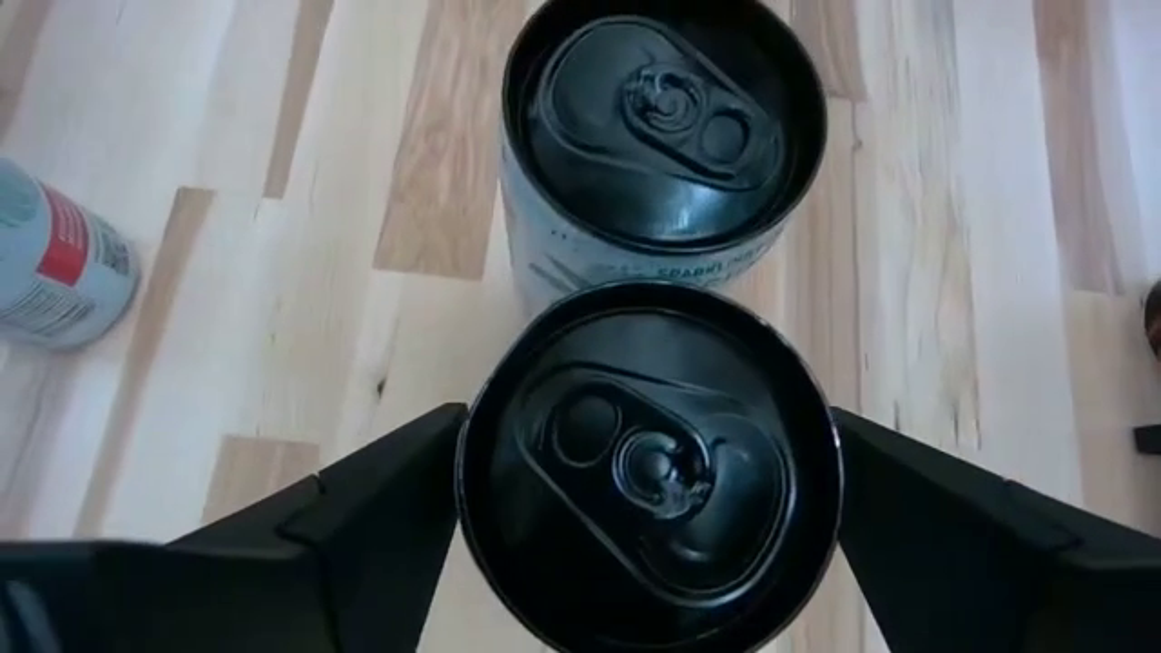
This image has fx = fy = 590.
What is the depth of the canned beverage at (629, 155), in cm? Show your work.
Physical size ≈ 5.2 cm
Opposite edges: (503, 155), (820, 155)
Size in pixels = 820 − 503 = 317 px
Depth = focal length × physical size ÷ size in pixels = 590 × 5.2 ÷ 317 = 9.7 cm
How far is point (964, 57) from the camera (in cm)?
29.5
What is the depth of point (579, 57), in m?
0.099
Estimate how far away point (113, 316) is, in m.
0.225
